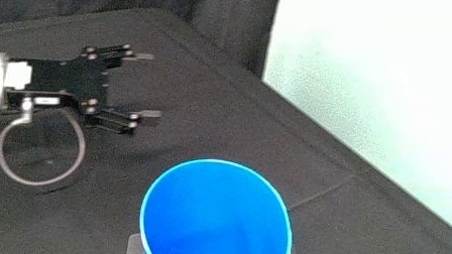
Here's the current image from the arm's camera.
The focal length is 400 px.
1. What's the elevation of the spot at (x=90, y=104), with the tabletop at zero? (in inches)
Around 4 inches
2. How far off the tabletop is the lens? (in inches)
Around 13 inches
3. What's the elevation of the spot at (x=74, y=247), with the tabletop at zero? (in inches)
Around 0 inches
